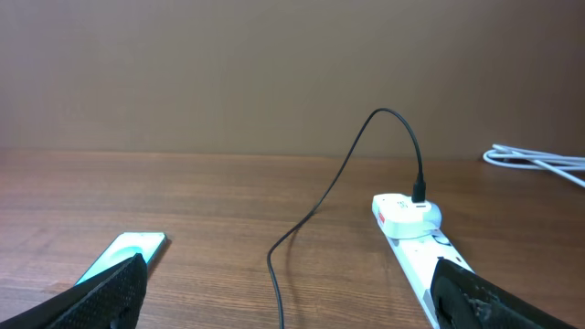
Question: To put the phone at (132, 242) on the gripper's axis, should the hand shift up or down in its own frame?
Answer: Move the gripper down.

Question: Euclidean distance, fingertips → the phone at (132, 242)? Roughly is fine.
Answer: About 361 mm straight-line.

